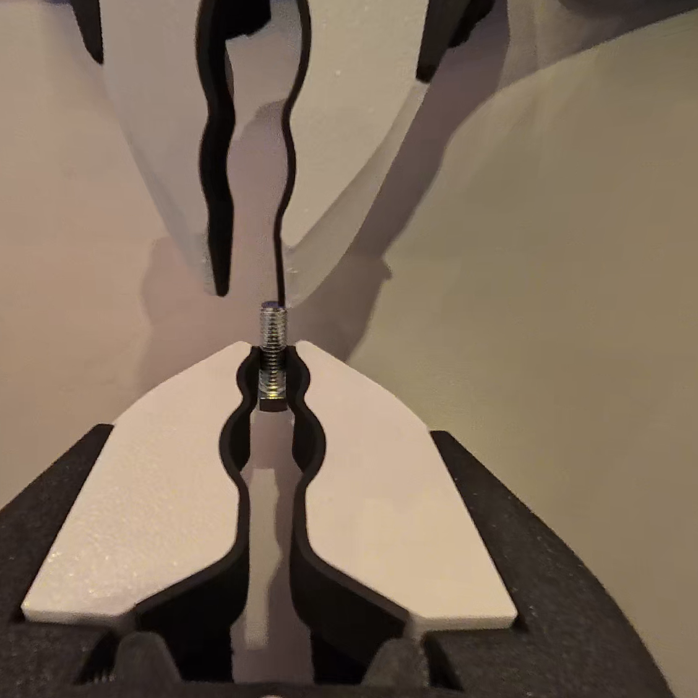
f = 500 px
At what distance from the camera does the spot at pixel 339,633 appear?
70 mm

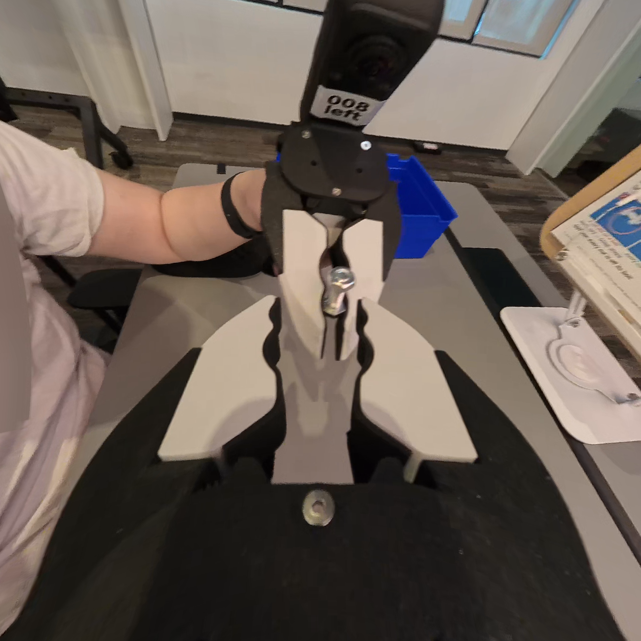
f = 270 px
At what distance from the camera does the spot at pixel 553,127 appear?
2471 mm

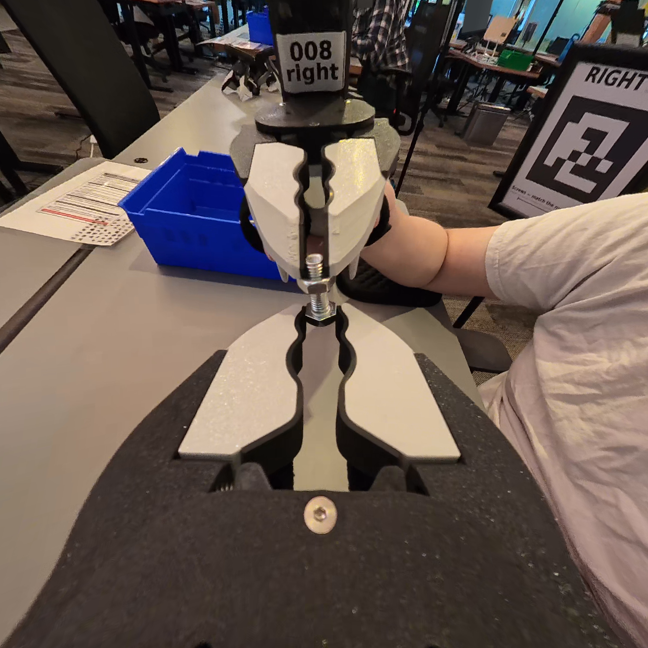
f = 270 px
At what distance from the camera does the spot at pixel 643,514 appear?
227 mm

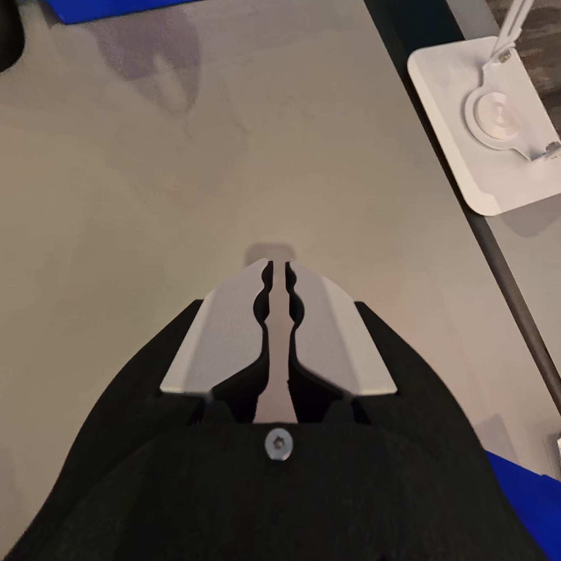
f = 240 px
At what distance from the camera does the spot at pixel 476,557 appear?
36 mm

